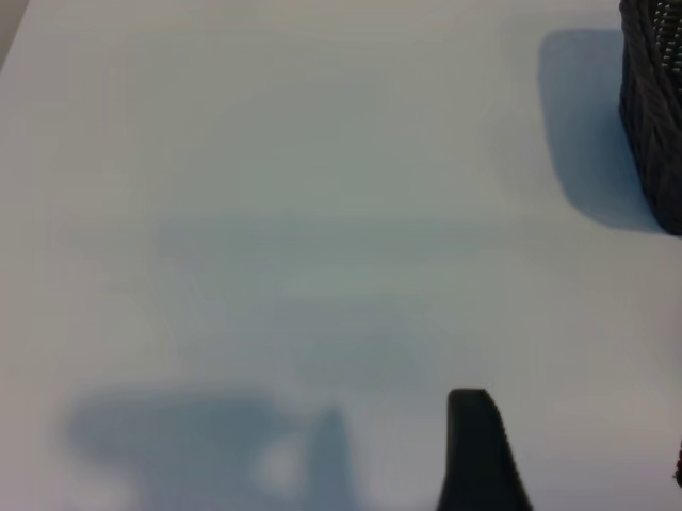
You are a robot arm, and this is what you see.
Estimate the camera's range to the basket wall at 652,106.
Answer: around 28.3 centimeters
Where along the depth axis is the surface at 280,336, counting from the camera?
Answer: around 27.4 centimeters
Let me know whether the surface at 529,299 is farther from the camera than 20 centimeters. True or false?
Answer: true
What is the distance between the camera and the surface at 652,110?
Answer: around 28.3 centimeters
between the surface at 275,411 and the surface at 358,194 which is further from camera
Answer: the surface at 358,194
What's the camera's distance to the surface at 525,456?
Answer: around 24.7 centimeters
